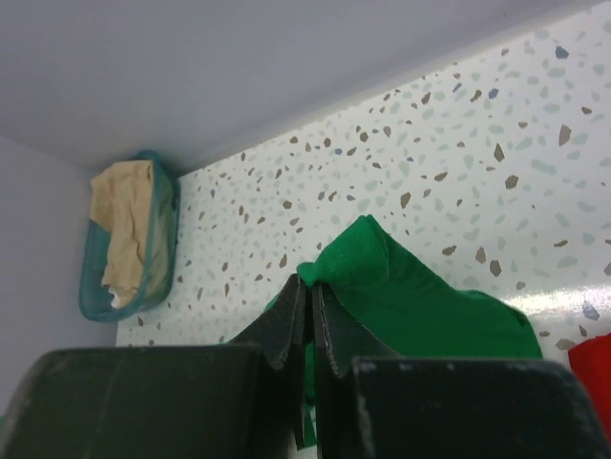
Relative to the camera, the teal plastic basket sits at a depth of 0.832m.
